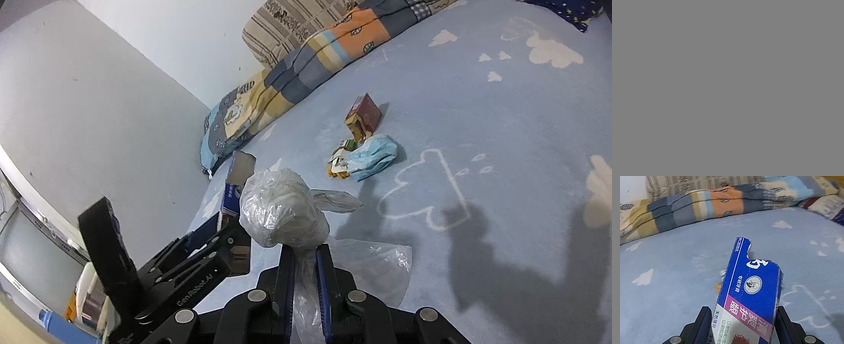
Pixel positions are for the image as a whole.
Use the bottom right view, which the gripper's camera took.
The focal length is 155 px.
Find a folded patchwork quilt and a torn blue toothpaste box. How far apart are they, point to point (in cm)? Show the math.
Folded patchwork quilt: pixel (683, 210), depth: about 68.2 cm
Torn blue toothpaste box: pixel (751, 304), depth: about 10.4 cm
Gap in the image plane: about 43.2 cm
Depth gap = 68.2 - 10.4 = 57.8 cm
Total distance = sqrt(gap in the image plane^2 + depth gap^2) = sqrt(43.2^2 + 57.8^2) = 72.2 cm
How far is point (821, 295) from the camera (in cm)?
31.4
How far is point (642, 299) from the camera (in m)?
0.331
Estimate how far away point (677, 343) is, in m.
0.072
